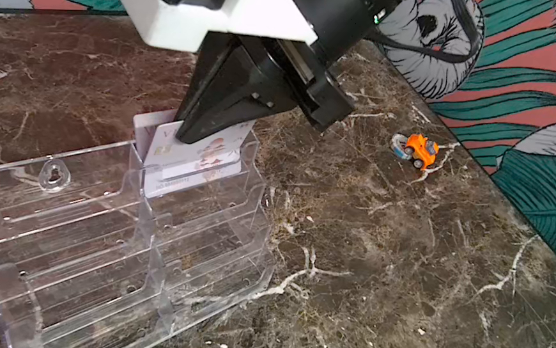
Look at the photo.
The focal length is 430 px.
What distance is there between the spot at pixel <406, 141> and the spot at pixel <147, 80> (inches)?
About 14.1 inches, straight-line.
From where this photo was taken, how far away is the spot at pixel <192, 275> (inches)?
It's about 14.5 inches away.
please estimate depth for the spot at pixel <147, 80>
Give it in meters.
Maybe 0.497 meters.
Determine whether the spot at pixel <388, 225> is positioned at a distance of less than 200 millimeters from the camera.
No
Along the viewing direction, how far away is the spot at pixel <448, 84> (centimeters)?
It's 78.0 centimeters away.
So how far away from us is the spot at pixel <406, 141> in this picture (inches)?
I'd say 24.4 inches.
